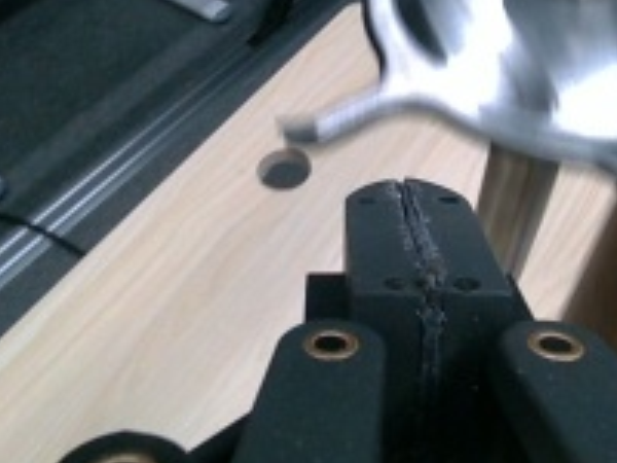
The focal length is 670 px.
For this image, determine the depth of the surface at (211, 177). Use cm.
61.9 cm
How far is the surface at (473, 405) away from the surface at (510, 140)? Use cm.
5.3 cm
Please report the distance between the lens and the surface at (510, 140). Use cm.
11.6 cm
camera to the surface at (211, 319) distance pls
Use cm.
53.8 cm
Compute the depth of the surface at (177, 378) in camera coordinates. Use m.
0.512 m
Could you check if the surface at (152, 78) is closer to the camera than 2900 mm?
Yes
